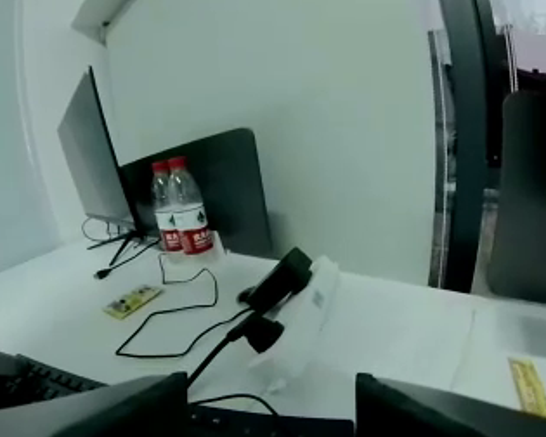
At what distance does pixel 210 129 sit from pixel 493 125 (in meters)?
0.706

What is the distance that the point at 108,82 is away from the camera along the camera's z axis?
1053 millimetres

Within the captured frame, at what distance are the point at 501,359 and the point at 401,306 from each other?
0.134m

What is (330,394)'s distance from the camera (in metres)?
0.196

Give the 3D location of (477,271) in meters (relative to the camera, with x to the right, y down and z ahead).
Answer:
(0.468, 0.112, 0.500)

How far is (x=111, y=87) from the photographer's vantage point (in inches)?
41.41

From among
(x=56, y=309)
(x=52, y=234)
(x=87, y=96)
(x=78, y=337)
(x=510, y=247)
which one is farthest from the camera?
(x=52, y=234)

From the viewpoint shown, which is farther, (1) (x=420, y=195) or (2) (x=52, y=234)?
(2) (x=52, y=234)

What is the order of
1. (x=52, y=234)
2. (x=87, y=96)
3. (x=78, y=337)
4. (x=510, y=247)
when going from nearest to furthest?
(x=510, y=247) < (x=78, y=337) < (x=87, y=96) < (x=52, y=234)

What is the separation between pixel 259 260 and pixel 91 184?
56.6 centimetres

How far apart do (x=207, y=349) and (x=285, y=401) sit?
4.68 inches

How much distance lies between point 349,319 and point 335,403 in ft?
0.390

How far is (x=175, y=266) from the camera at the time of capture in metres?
0.534

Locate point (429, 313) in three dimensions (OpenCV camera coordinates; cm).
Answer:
(18.8, 11.1, 27.4)

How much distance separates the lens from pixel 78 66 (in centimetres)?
95.4

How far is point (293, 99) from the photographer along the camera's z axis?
573 millimetres

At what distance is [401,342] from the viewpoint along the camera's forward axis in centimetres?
24.0

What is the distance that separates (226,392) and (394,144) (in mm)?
492

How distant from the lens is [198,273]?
19.08 inches

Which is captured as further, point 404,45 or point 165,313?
point 404,45

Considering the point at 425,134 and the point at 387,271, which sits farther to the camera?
the point at 387,271

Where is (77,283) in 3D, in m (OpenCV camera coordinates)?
(-0.468, 0.146, 0.527)

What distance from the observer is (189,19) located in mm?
682
